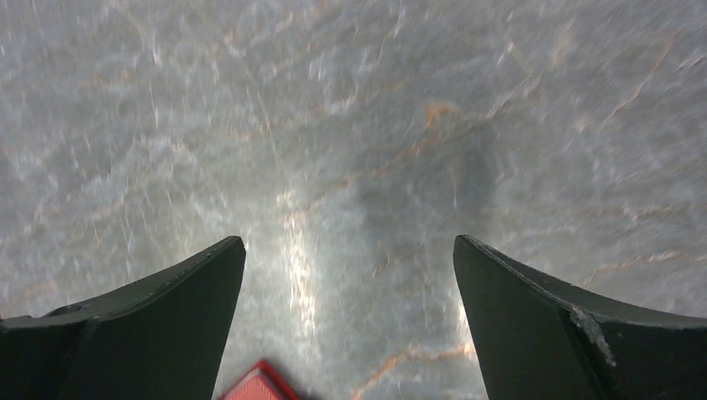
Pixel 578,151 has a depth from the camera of 20.2 centimeters.
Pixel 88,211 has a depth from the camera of 27.1 centimeters.
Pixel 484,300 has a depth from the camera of 11.8 centimeters.
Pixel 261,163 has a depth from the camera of 24.0 centimeters.
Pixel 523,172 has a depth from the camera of 20.9 centimeters.
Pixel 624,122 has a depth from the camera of 19.6 centimeters.
